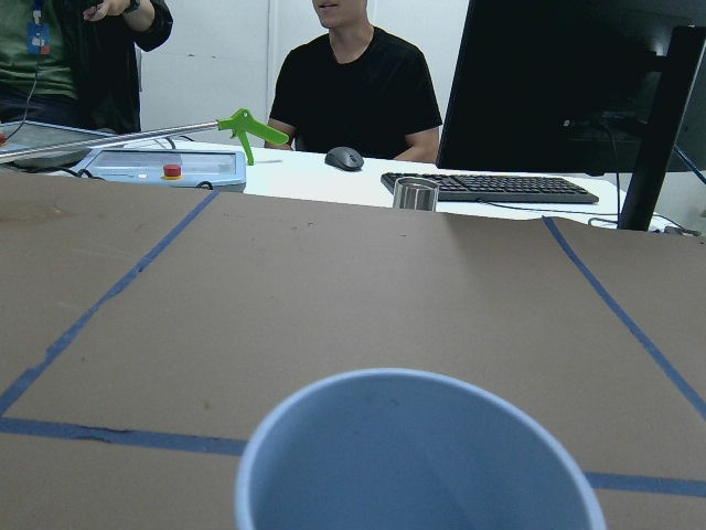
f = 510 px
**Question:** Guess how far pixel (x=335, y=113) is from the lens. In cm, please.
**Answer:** 149.8 cm, roughly.

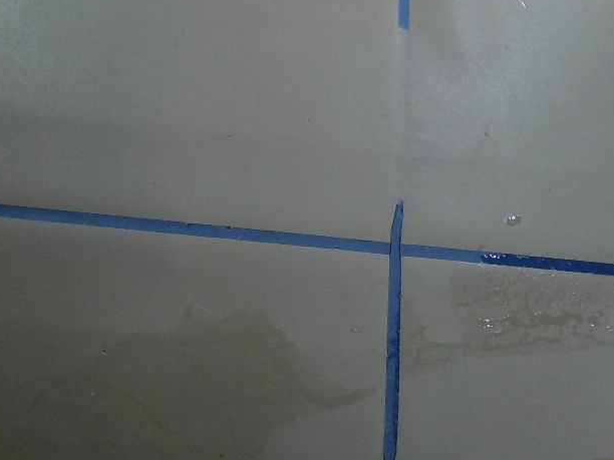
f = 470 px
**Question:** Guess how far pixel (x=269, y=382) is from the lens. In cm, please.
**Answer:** 34.2 cm, roughly.

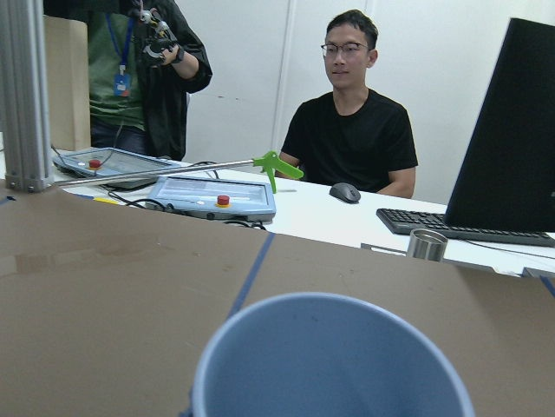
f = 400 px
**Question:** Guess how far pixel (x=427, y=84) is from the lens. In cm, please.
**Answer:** 235.9 cm, roughly.

